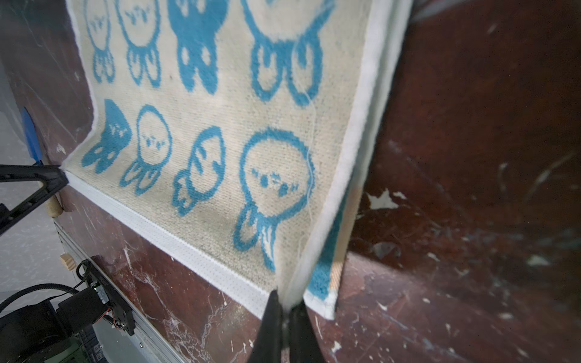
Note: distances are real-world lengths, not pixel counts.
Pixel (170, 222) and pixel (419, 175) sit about 14.5 cm from each other.
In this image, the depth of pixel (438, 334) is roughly 9.5 cm.
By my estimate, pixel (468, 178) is 7.5 cm from the camera.
